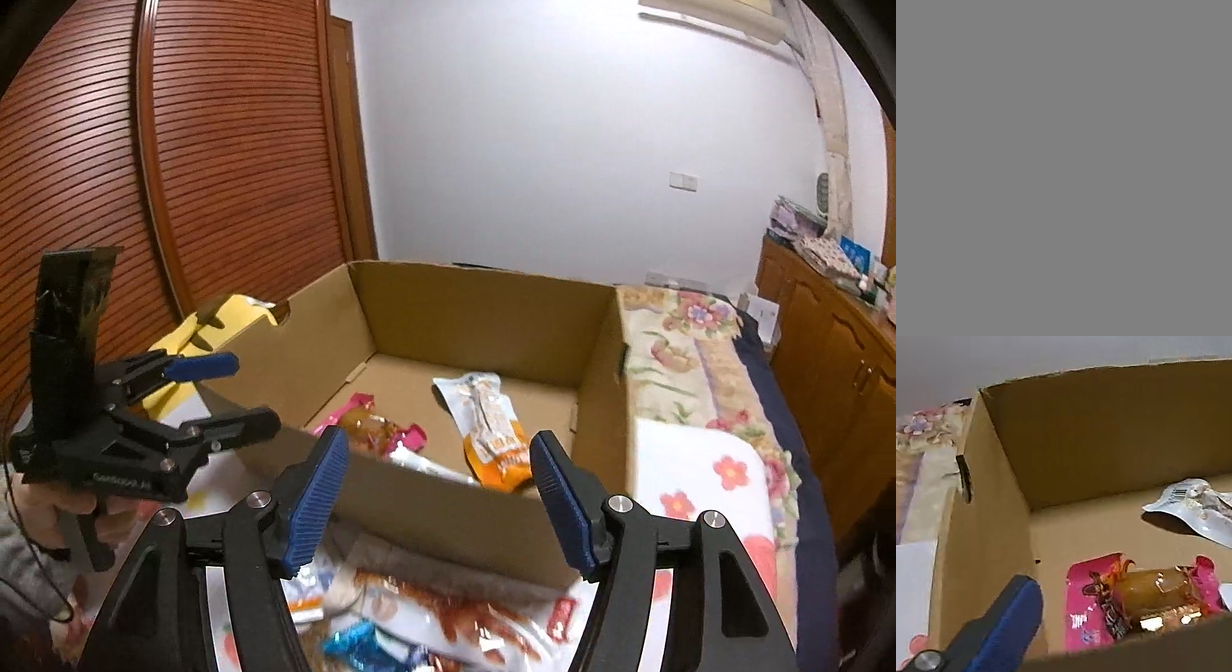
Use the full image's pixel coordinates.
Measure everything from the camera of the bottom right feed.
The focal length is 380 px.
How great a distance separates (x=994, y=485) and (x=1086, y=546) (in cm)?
9.5

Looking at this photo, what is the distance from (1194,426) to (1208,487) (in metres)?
0.058

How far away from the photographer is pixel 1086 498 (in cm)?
35.5

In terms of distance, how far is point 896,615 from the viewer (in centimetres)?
27.8

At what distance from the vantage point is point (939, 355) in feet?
5.984

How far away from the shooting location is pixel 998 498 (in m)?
0.260

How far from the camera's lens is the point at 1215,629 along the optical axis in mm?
110

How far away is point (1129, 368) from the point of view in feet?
0.952

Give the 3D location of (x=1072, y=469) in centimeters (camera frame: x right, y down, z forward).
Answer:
(0.8, -3.0, 33.6)

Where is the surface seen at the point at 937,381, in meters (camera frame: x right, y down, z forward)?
(-0.718, -0.620, 1.908)

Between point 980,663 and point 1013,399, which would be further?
point 1013,399

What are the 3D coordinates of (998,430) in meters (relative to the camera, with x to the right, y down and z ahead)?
(-0.056, -0.058, 0.308)

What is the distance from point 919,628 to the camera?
266 millimetres

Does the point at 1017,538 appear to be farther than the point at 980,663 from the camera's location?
Yes

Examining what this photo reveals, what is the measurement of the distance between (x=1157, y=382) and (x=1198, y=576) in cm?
16.2

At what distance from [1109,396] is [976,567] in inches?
7.46

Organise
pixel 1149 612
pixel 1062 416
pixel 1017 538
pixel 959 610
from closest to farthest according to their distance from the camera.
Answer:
pixel 959 610, pixel 1149 612, pixel 1017 538, pixel 1062 416

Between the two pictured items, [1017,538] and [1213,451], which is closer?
[1017,538]

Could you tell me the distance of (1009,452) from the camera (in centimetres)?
32.0

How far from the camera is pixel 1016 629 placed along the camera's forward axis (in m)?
0.100

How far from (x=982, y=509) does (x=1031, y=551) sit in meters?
0.105

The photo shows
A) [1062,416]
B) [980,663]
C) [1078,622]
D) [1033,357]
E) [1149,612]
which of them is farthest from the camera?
[1033,357]

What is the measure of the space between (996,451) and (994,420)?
3.0 centimetres
